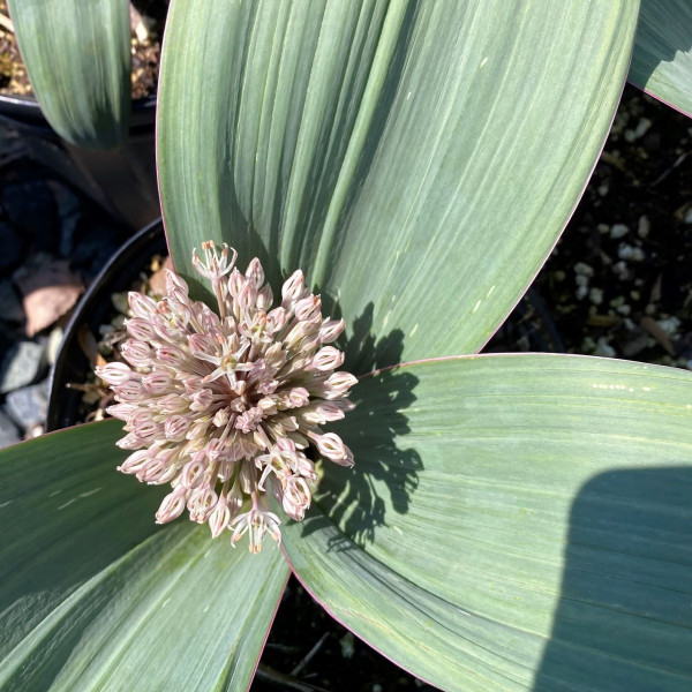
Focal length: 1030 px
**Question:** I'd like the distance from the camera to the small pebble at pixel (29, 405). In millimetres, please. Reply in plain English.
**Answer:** Roughly 393 mm.

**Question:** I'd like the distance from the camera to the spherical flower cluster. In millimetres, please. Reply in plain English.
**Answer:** Roughly 233 mm.

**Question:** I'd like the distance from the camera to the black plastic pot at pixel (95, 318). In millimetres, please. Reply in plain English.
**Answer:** Roughly 319 mm.

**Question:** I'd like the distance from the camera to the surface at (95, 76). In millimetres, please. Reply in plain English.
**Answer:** Roughly 252 mm.

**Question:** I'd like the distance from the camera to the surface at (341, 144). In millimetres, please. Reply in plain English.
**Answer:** Roughly 224 mm.

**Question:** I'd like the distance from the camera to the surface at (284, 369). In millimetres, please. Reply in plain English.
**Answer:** Roughly 234 mm.

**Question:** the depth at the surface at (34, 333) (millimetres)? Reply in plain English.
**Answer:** Its depth is about 396 mm.

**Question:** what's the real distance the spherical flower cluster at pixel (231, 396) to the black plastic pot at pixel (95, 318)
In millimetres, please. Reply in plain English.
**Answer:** That's roughly 102 mm.

